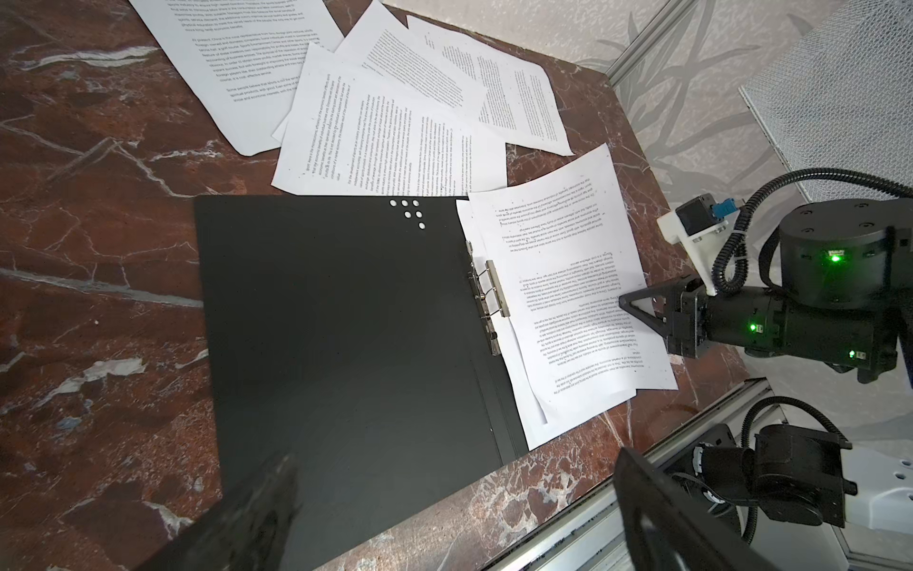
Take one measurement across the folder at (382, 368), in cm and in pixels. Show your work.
Actual size: about 27.1 cm
Edges: (212, 388), (498, 356)
Size in the image = sqrt((498 - 212)^2 + (388 - 356)^2) = 288 px
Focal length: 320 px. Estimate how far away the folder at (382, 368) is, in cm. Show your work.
Depth = focal length * actual size / size in the image = 320 * 27.1 / 288 = 30.1 cm
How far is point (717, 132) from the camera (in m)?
0.66
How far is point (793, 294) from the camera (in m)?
0.26
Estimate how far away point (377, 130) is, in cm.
41.0
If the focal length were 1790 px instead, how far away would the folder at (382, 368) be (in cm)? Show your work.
Depth = focal length * actual size / size in the image = 1790 * 27.1 / 288 = 168.4 cm
